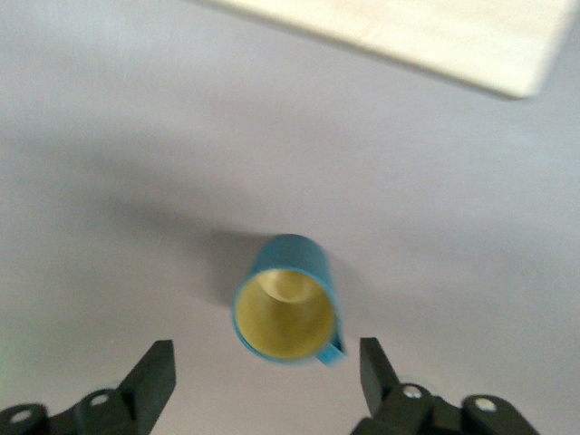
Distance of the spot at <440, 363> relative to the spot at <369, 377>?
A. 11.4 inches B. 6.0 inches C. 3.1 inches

A.

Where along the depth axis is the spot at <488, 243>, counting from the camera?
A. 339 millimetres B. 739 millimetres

A.

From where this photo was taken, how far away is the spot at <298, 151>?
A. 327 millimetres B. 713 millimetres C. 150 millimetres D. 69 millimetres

A.

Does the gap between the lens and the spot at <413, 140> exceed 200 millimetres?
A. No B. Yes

B.

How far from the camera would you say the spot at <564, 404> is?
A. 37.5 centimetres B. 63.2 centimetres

A.

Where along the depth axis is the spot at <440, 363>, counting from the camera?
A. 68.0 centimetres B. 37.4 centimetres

B.

